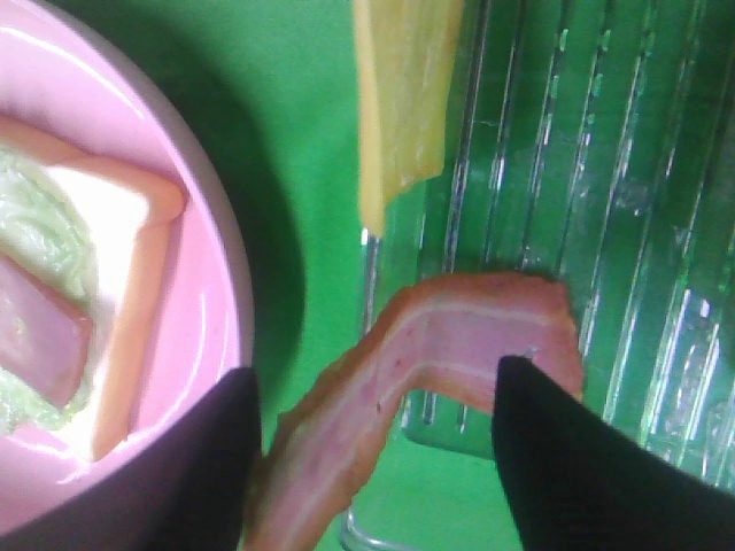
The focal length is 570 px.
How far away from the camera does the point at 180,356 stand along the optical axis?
0.702 feet

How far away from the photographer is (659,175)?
0.162 metres

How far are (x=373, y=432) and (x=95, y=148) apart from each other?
5.38 inches

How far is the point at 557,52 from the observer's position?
16.1 cm

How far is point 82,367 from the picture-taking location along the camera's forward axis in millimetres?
196

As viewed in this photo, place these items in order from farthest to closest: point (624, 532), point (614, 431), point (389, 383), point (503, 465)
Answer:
point (389, 383) > point (503, 465) > point (614, 431) > point (624, 532)

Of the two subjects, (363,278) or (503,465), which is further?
(363,278)

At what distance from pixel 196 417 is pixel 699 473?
0.526ft

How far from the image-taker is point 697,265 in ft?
0.541

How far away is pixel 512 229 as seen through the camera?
0.577 ft

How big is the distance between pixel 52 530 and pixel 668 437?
17.3cm

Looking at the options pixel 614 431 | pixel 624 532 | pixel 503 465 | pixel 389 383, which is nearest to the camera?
pixel 624 532

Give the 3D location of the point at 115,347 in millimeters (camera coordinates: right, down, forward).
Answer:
(-87, 32, 199)

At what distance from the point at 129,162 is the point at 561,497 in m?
0.172

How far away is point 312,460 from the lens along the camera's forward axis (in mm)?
124

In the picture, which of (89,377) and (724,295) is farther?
(89,377)

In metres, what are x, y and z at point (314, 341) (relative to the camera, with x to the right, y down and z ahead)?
(-0.019, 0.031, 0.203)

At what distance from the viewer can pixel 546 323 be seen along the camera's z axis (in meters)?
0.173

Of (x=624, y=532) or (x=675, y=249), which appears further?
(x=675, y=249)

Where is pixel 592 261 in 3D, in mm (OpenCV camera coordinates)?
(67, 2, 172)

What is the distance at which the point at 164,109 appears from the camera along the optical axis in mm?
167

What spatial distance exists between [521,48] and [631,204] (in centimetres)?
5.4
